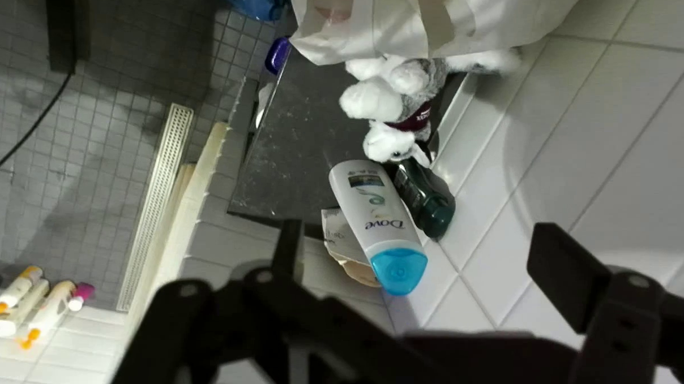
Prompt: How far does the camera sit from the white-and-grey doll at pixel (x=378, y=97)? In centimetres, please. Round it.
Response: approx. 42 centimetres

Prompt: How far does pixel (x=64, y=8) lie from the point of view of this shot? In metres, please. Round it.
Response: approx. 1.15 metres

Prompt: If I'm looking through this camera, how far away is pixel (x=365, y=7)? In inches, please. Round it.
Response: approx. 12 inches

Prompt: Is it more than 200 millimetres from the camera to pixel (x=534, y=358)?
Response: no

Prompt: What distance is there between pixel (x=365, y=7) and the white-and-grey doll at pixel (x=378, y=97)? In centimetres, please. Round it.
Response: approx. 13 centimetres

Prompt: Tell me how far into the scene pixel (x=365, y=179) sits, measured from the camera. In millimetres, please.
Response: approx. 481 millimetres

